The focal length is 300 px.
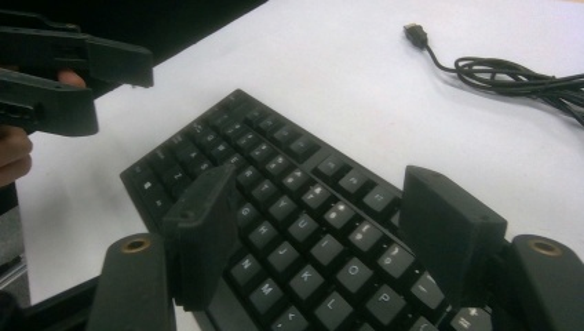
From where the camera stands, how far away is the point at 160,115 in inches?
12.34

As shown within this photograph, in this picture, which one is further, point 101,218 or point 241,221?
point 101,218

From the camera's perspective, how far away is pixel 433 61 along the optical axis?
10.59 inches

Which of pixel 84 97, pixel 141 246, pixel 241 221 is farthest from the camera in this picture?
pixel 241 221

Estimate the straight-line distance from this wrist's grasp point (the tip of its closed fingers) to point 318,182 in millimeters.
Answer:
75

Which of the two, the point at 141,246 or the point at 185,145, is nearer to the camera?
the point at 141,246

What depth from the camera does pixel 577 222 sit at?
0.512ft

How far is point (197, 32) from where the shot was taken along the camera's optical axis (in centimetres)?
44.7

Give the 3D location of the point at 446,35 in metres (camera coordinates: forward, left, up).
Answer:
(0.290, -0.152, 0.127)

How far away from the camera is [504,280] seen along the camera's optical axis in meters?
0.064

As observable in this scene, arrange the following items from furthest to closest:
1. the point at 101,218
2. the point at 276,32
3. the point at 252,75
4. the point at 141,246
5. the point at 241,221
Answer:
the point at 276,32
the point at 252,75
the point at 101,218
the point at 241,221
the point at 141,246

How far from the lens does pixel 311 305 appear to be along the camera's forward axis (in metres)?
0.141

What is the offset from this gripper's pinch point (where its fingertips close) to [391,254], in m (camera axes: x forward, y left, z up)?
(0.033, -0.040, -0.037)

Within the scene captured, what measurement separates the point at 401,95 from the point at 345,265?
16.1 centimetres

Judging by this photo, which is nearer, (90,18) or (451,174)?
(451,174)

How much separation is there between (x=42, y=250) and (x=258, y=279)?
0.191 m

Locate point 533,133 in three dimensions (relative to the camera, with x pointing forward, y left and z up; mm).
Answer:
(197, -161, 22)

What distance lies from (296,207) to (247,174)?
4.6cm

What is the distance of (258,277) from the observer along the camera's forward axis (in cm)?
15.6

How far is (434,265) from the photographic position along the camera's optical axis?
8.3 centimetres

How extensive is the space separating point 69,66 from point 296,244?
18.0cm

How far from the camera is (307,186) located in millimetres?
186

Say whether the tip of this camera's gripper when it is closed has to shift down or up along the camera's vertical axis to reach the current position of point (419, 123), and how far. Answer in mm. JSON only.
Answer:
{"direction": "up", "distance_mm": 38}

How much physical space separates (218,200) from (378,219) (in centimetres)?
10.7

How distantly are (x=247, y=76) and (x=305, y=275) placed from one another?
0.236m

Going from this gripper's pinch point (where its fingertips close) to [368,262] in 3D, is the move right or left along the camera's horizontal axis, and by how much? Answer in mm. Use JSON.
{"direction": "right", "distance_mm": 29}

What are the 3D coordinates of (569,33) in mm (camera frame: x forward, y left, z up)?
(251, -234, 111)
